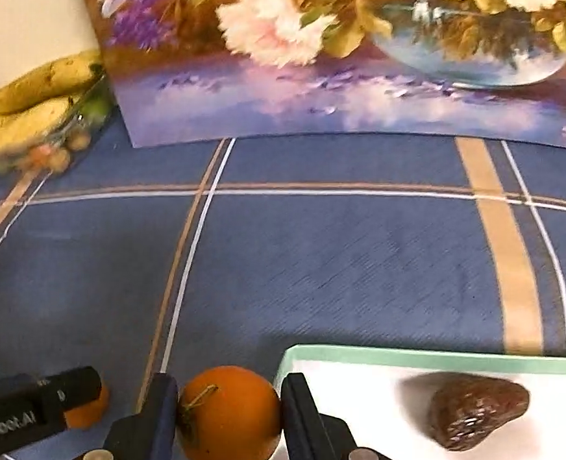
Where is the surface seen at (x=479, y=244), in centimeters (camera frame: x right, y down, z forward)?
(12.6, 0.6, 23.3)

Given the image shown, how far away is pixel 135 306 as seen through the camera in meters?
0.24

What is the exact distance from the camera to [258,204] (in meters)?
0.28

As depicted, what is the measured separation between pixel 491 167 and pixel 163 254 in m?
0.26

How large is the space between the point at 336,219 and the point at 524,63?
21.0 centimetres

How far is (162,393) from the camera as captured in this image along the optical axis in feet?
0.31

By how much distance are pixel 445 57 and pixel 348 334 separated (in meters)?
0.22

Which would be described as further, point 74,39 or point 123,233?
point 74,39

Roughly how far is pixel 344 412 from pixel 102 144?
350 mm

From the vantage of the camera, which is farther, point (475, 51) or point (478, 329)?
point (475, 51)

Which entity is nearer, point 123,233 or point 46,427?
point 46,427

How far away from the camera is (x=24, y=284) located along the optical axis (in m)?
0.27

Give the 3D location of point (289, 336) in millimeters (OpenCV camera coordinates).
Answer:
(4, 58, 214)

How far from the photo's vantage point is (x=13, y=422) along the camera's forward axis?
3.78 inches

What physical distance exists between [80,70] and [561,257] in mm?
417

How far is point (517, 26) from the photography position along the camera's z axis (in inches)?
9.57

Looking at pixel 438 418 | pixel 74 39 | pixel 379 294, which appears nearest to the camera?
pixel 438 418

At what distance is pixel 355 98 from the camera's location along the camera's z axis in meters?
0.31

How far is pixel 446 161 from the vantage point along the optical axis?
29.1cm

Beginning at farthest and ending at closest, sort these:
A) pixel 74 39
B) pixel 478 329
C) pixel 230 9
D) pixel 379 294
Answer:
pixel 74 39 → pixel 230 9 → pixel 379 294 → pixel 478 329

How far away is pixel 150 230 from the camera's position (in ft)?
0.92

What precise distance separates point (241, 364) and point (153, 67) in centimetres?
25.4

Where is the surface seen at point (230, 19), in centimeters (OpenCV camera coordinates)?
(-3.5, -16.7, 28.0)
